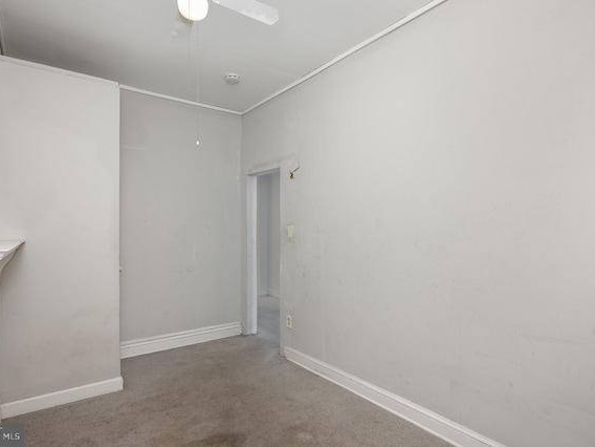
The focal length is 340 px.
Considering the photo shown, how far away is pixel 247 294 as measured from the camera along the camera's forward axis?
3.96 m

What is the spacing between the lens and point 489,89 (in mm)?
1867

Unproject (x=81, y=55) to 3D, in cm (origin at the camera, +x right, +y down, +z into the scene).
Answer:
(-177, -137, 269)

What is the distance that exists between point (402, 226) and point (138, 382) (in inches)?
97.0

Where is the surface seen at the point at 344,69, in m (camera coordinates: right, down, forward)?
(0.37, -1.24, 2.73)

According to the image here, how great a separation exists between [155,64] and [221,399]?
2776 millimetres

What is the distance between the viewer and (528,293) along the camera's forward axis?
1.73m

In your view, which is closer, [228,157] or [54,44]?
[54,44]

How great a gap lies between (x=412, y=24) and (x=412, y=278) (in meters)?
1.67

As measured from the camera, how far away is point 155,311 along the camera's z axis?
3.49 meters

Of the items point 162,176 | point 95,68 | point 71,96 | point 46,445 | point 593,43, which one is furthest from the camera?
point 162,176

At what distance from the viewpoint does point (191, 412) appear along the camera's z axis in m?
2.31

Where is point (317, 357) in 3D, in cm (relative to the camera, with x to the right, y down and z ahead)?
(18, 118, 299)

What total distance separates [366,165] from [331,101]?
2.26 ft

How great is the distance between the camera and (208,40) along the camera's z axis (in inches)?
97.2

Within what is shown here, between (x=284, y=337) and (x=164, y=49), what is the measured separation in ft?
9.05

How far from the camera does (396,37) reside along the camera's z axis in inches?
92.1

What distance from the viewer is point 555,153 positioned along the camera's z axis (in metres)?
1.65

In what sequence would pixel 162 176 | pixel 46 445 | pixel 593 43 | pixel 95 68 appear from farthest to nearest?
pixel 162 176 → pixel 95 68 → pixel 46 445 → pixel 593 43

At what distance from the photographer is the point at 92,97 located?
2535 mm

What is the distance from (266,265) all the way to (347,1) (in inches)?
200

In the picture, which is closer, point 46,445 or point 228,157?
point 46,445

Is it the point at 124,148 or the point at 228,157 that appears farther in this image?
the point at 228,157
